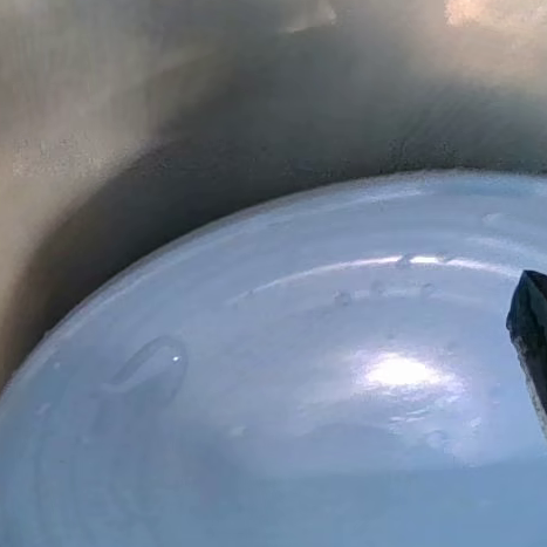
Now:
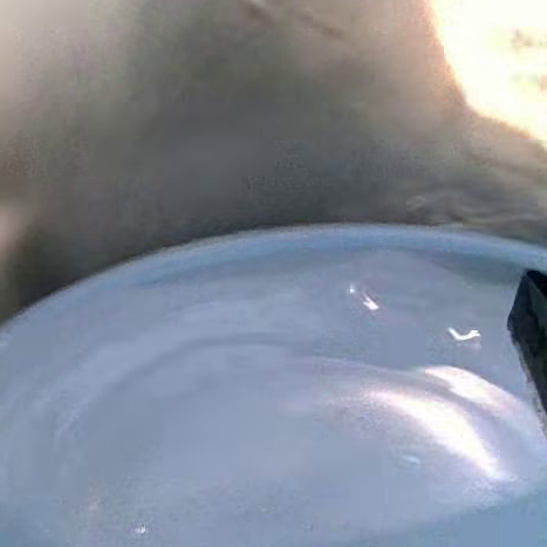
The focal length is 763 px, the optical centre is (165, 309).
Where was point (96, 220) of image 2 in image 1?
[393, 137]
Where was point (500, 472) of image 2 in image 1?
out of view
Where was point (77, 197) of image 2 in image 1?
[386, 111]
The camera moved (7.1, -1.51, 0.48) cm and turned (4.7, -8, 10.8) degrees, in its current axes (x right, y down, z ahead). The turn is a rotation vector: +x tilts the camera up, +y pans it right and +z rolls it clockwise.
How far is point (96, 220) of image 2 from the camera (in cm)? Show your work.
Match in image 1: (393, 137)
Lens distortion: small
With the camera's turn undone = (393, 137) rotated by (-4.7, 8, -10.8) degrees = (477, 144)
Disparity in x = 477 - 96 = 381 px
Pixels from centre = 477 - 165 = 312 px
Depth = (focal length * move right - pixels from centre * move ahead) / disparity = (763 * 7.1 - 312 * 0.48) / 381 = (5417.3 - 149.76) / 381 = 5267.54 / 381 = 13.8 cm
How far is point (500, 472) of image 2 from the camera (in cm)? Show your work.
Match in image 1: out of view, so can't triangulate
Depth ≈ 15.7 cm
